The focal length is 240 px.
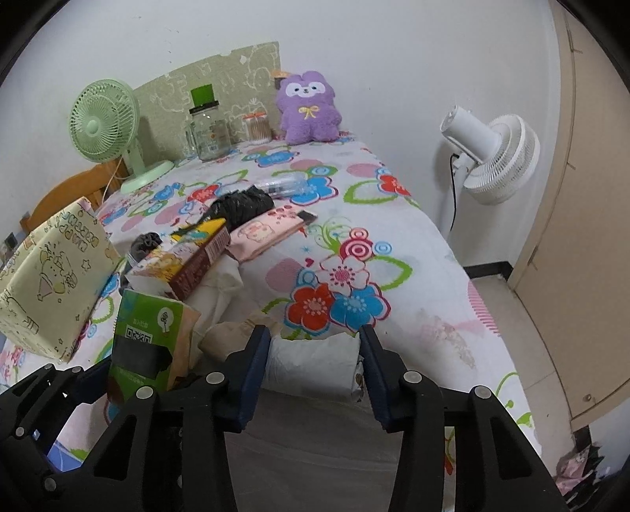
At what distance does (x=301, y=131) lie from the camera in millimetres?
463

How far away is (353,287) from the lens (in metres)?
0.17

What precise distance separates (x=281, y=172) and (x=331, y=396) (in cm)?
34.0

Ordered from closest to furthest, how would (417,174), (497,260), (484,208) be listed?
1. (417,174)
2. (484,208)
3. (497,260)

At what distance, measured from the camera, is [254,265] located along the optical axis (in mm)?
200

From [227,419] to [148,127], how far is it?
2.675 feet

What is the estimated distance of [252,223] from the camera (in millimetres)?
229

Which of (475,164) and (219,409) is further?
(475,164)

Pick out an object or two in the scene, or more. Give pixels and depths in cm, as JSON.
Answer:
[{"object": "white tissue pack", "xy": [313, 364], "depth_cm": 9.8}]

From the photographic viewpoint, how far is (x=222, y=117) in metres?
0.46

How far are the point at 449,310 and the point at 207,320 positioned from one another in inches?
6.27

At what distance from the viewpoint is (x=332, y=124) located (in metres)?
0.47

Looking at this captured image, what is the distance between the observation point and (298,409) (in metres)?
0.11

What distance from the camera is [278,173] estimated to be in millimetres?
355

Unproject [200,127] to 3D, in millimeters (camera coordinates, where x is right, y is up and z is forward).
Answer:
(-256, 323, 440)

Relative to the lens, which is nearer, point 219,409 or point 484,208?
point 219,409

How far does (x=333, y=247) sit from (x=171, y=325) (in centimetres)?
14.3

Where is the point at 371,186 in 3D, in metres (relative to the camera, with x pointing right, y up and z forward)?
(0.074, 0.105, 0.288)
